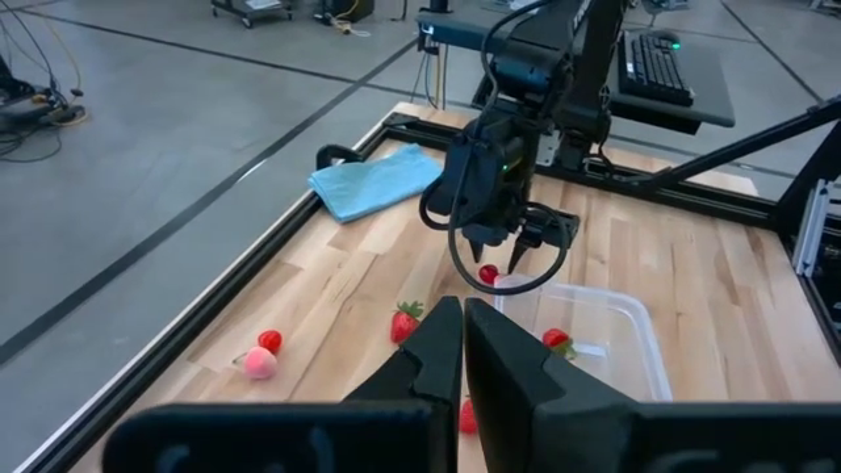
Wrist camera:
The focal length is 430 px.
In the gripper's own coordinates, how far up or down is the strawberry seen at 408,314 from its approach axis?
Shift 183 millimeters down.
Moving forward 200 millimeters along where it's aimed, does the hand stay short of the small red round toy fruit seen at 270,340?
Yes
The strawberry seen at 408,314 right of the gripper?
No
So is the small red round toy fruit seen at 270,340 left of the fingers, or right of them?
Easy: left.
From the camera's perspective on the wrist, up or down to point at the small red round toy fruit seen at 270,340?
That's a move down.
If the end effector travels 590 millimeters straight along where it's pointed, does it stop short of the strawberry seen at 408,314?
No
